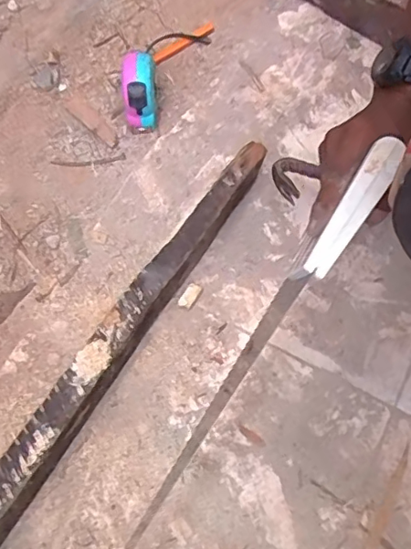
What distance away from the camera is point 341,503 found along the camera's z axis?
540mm

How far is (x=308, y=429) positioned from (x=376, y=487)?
0.086 meters

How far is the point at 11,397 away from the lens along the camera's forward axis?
580mm

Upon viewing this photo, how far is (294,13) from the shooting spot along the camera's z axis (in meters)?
0.753

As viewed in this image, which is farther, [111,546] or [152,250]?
[152,250]

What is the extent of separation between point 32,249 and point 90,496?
29.1 cm

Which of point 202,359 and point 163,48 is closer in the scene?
point 202,359

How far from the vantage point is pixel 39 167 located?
0.688 metres

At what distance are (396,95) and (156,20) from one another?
1.439 feet

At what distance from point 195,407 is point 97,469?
12.0 cm

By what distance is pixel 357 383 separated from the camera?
0.582 meters

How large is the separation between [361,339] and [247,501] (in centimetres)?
21.2

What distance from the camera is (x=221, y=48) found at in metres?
0.742

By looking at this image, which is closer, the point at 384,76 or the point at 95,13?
the point at 384,76

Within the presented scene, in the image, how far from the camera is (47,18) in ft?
2.480

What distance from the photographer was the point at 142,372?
1.912ft

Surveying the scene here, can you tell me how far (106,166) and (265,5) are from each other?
0.333m

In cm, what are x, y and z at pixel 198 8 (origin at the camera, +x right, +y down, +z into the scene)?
(-1.0, -37.9, 77.4)

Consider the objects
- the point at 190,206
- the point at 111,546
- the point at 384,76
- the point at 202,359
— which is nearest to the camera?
the point at 384,76

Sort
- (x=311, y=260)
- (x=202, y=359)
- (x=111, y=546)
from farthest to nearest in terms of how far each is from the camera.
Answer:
(x=202, y=359)
(x=111, y=546)
(x=311, y=260)

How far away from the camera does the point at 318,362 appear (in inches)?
23.19

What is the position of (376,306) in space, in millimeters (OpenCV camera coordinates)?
(193, 36, 608)

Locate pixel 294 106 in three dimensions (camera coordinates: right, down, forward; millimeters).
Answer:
(115, -218, 702)
